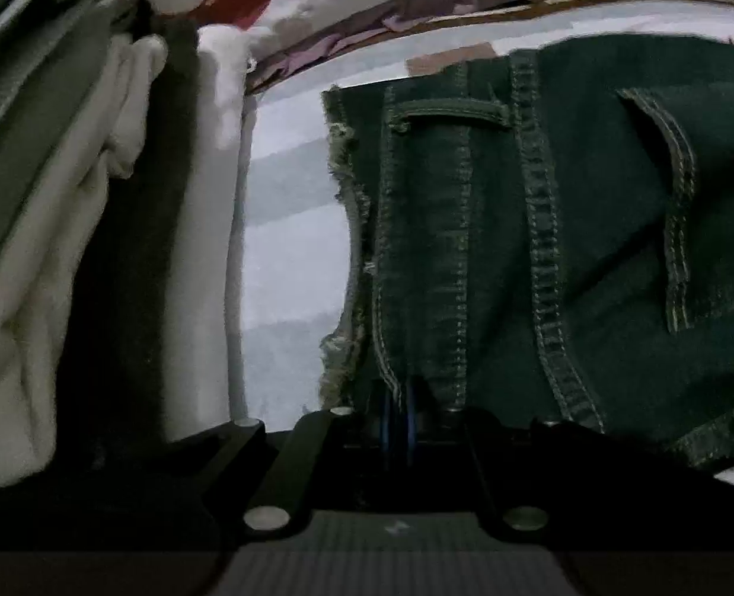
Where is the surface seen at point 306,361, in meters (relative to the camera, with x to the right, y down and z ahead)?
(-0.036, 0.037, 0.256)

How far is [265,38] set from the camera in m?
0.32

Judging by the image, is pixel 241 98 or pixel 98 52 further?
pixel 241 98

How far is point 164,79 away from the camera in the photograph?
264 millimetres

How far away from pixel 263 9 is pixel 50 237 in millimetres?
250

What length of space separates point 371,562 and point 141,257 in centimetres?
22.5

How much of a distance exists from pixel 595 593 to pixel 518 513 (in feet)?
0.07

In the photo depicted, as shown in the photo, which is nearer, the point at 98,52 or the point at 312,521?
the point at 312,521

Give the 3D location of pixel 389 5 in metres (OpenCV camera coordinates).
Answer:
(0.015, -0.231, 0.295)

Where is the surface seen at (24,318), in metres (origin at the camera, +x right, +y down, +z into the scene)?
(-0.140, 0.009, 0.140)

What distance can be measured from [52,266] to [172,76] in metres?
0.18

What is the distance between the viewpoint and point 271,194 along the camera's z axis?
323 millimetres

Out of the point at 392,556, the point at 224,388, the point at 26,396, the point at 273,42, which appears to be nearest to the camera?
the point at 392,556

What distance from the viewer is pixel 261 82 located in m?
0.35

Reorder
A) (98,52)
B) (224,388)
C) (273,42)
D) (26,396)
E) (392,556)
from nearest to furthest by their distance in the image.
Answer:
(392,556) → (26,396) → (98,52) → (224,388) → (273,42)

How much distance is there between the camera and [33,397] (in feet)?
0.45

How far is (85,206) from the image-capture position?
18.6cm

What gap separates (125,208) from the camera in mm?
227

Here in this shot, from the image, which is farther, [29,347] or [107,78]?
[107,78]

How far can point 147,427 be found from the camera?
7.61 inches

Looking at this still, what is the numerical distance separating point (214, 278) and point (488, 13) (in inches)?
11.66

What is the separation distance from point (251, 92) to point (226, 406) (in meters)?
0.28

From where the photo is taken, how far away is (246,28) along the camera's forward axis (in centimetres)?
30.9
